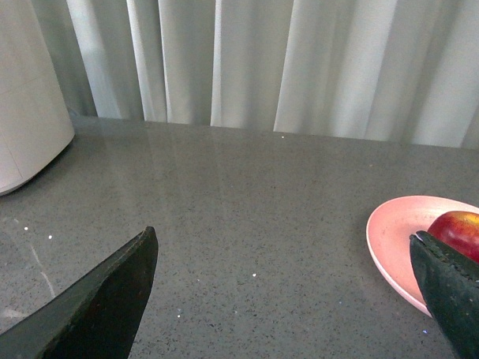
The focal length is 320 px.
Input: is the plate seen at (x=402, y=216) left of the jaws
Output: nope
Input: gripper pushed 20 inches where it points... still short of the plate?
Output: nope
